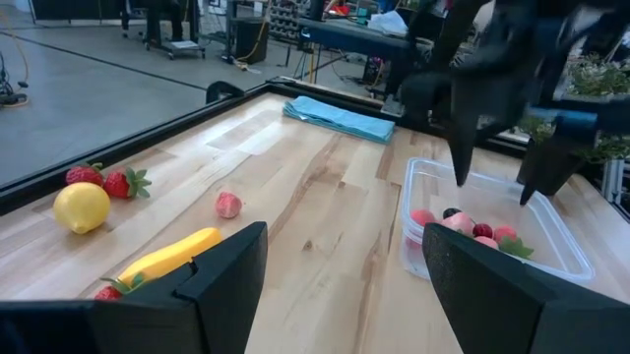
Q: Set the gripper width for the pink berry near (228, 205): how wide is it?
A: 2.8 cm
